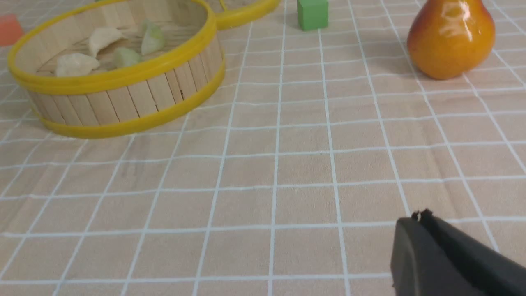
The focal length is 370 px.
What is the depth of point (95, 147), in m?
0.38
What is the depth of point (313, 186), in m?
0.30
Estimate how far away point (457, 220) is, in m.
0.26
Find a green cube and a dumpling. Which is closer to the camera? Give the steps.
Green cube: at (313, 24), depth: about 51.7 cm
Dumpling: at (75, 64), depth: about 41.2 cm
Compare the depths: 41.2 < 51.7
Answer: dumpling
